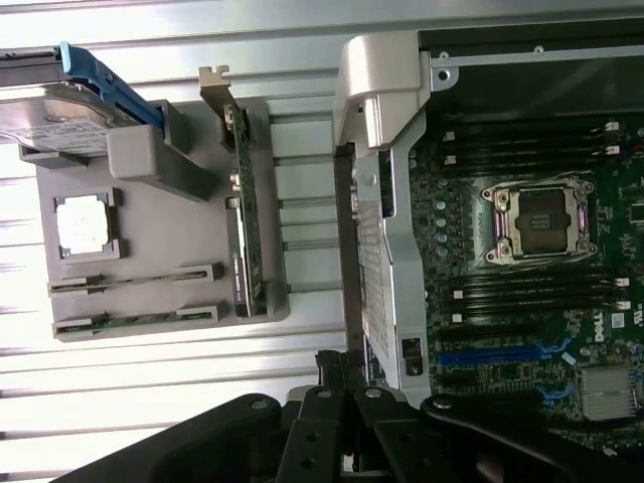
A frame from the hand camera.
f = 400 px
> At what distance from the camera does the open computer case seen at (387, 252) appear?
around 210 millimetres
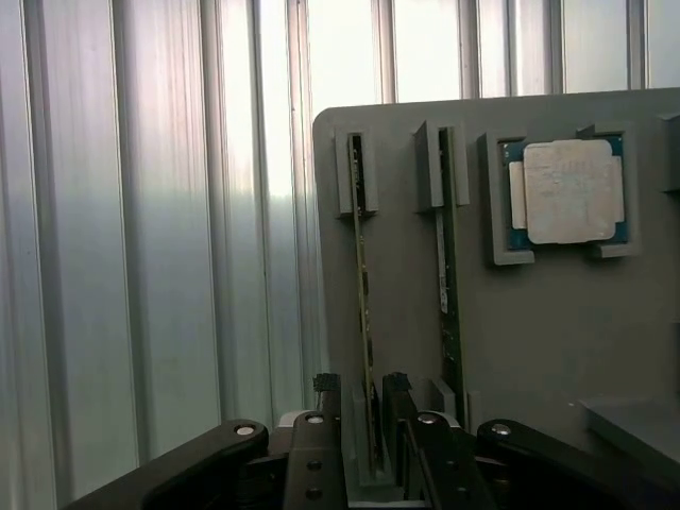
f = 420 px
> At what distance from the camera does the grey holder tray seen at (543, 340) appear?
around 189 millimetres
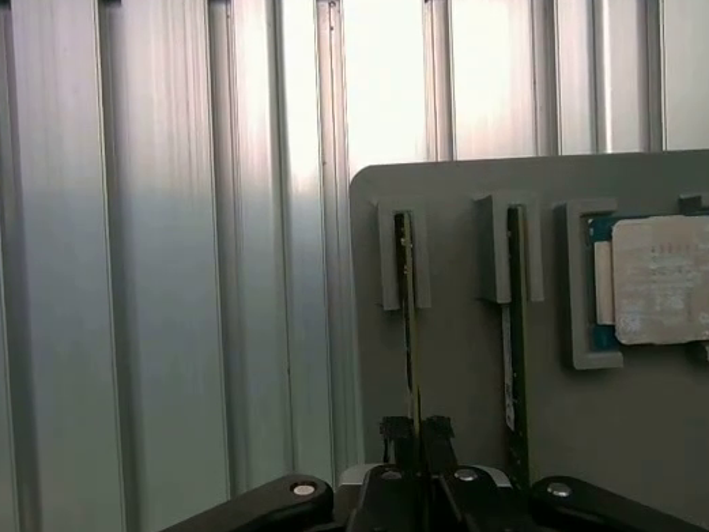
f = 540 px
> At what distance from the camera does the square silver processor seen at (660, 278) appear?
around 176 millimetres
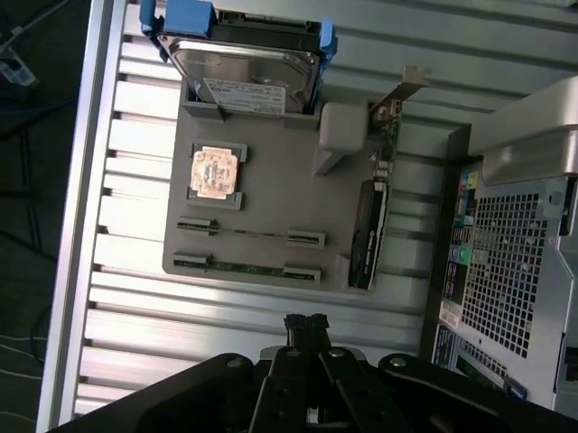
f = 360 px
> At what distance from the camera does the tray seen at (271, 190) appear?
around 359 millimetres
